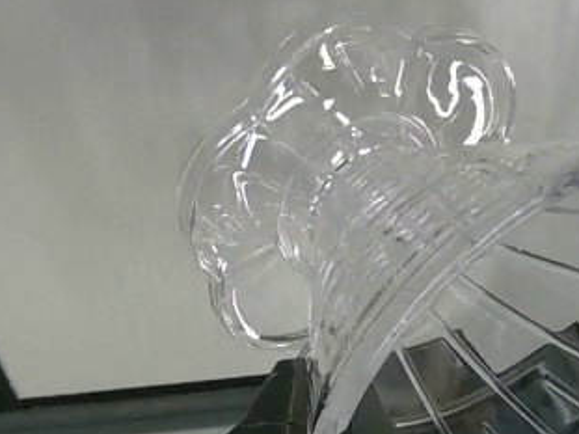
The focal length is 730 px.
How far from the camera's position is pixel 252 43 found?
18.9 centimetres

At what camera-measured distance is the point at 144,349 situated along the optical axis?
0.836 feet

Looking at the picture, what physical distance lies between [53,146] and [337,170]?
3.06 inches

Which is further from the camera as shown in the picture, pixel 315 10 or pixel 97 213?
pixel 97 213

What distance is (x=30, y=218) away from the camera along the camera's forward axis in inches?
8.51

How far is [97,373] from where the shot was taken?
0.852ft

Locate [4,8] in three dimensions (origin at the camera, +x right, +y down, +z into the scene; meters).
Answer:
(-0.067, -0.049, 0.178)

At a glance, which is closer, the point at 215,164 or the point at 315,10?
the point at 315,10

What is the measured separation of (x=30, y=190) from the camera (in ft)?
0.689

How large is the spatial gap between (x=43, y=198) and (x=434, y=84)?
0.114 m

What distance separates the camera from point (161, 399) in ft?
0.919

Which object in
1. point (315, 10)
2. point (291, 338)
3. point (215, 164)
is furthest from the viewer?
point (291, 338)

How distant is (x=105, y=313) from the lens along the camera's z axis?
0.243 m

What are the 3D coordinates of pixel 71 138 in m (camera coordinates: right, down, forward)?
(-0.059, -0.021, 0.201)

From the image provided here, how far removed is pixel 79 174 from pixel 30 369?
86 mm

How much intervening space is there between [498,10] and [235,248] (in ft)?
0.312

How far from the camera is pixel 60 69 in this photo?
0.619ft
